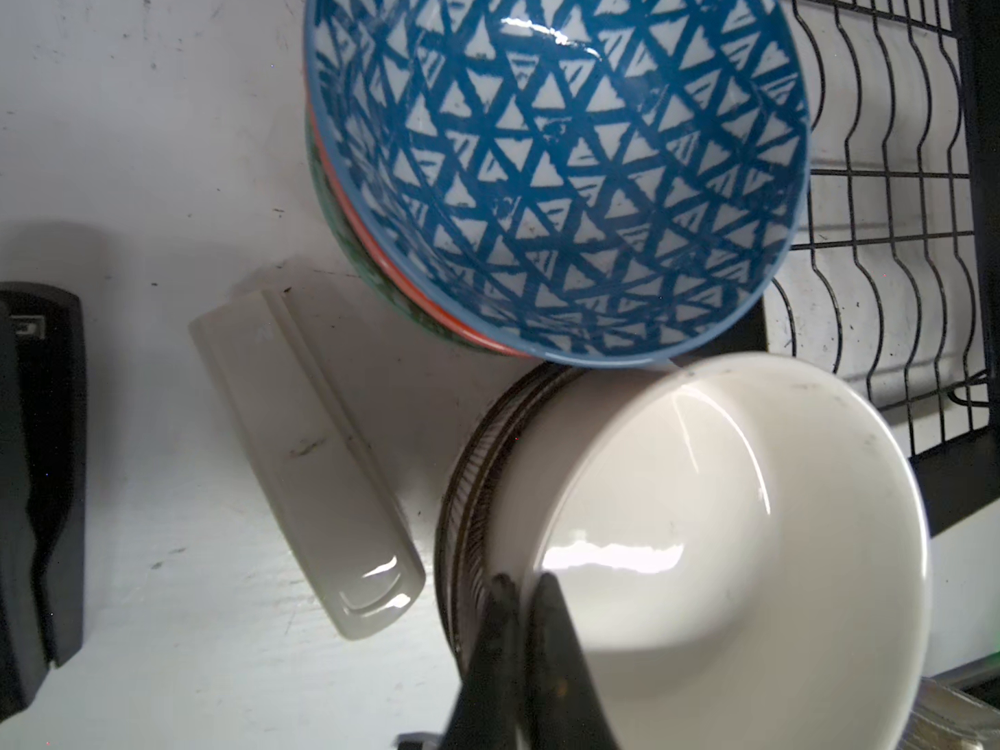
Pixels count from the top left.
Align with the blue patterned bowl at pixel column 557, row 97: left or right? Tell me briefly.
Easy: right.
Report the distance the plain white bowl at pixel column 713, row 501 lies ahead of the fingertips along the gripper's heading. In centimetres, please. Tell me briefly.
Close to 4.6 cm.
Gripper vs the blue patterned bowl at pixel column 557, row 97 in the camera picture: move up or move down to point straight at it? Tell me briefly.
Up.
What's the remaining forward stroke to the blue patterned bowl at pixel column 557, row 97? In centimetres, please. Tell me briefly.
Roughly 10.1 cm.
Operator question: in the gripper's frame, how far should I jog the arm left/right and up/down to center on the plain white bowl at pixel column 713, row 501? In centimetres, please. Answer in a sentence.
Move the gripper 6.2 cm to the right and 2.3 cm down.
